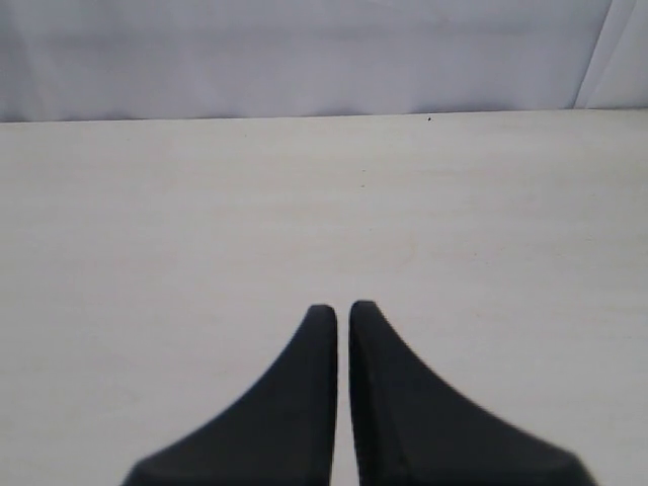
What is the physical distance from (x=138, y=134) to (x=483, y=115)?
1.492 ft

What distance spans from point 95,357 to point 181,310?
0.066m

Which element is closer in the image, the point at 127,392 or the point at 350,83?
the point at 127,392

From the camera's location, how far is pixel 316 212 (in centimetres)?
48.9

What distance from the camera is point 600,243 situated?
434 millimetres

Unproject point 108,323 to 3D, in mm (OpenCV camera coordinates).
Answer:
(-160, 75, 377)

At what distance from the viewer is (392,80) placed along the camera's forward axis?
0.647 m

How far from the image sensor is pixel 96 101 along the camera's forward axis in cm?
71.0

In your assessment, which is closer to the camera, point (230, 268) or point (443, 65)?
point (230, 268)

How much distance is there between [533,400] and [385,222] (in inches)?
8.18

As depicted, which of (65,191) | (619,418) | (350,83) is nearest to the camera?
(619,418)

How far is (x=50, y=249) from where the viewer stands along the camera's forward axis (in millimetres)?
459

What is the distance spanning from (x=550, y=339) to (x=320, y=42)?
0.448 meters

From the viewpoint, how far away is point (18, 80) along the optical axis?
2.305 ft

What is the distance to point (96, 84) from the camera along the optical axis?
0.695 m

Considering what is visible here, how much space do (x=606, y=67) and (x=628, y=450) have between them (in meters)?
0.505

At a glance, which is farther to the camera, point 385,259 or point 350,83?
point 350,83

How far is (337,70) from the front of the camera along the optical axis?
647 millimetres

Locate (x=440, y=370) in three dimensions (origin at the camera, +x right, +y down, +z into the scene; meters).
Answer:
(0.078, 0.097, 0.329)

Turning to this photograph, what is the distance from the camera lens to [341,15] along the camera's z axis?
61.3 centimetres

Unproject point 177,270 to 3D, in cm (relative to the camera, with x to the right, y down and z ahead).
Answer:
(-12.3, 4.0, 42.3)

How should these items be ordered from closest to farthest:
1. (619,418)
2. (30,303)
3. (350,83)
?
(619,418), (30,303), (350,83)

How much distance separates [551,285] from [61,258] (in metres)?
0.415
